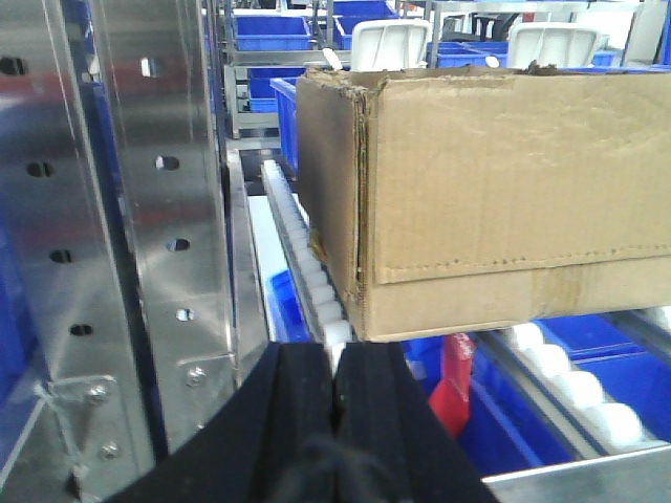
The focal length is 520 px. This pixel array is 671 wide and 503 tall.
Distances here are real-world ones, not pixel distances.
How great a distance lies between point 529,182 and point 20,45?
303 millimetres

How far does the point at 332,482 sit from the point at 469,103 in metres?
0.291

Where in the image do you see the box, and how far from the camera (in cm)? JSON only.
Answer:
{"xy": [493, 200], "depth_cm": 34.9}

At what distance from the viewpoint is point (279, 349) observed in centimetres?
10.7

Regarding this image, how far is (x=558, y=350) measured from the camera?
412mm

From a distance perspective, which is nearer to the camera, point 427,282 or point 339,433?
point 339,433

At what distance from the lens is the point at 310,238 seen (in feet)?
1.819

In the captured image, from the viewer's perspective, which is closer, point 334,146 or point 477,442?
point 334,146

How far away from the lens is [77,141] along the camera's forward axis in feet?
0.825

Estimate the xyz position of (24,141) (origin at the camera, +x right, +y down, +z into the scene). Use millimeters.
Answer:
(-140, -41, 245)

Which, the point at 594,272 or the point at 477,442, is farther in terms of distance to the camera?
the point at 477,442

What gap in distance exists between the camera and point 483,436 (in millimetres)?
897

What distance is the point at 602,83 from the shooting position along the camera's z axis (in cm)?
37.9

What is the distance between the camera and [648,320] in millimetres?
431

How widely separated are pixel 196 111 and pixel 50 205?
8.7 centimetres

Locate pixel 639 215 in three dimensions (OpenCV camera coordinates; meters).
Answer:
(0.236, -0.010, 0.392)

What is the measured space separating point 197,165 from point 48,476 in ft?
0.717

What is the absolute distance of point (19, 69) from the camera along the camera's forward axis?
231mm
